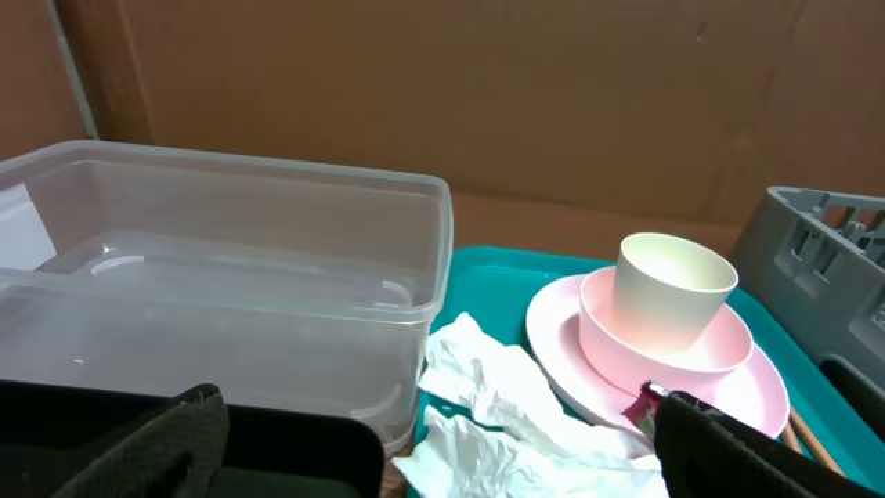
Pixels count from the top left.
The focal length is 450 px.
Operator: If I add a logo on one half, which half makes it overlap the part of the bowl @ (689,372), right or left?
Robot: Right
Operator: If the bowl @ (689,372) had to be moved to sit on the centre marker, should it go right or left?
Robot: Left
